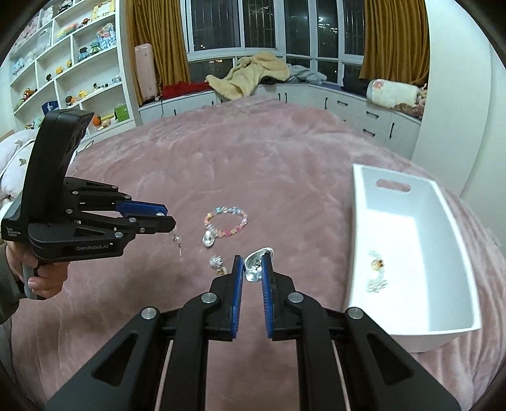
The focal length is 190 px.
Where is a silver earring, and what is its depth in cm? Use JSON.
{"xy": [254, 264], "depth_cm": 12.8}
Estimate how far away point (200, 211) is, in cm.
36.9
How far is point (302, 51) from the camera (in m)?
2.00
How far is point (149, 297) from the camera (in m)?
0.24
